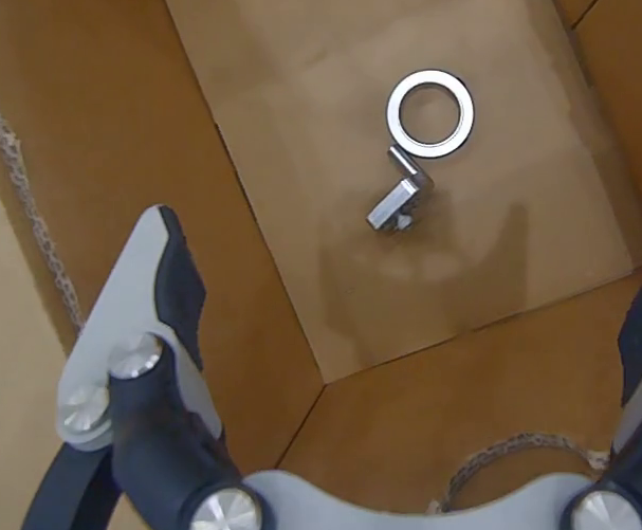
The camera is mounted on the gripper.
In this image, the depth of the spot at (38, 426) is roughly 7.6 inches.
In camera coordinates, the small metal block at pixel (397, 202) has a depth of 10.8 inches.
The estimated depth of the spot at (413, 270) from the camera is 12.1 inches.
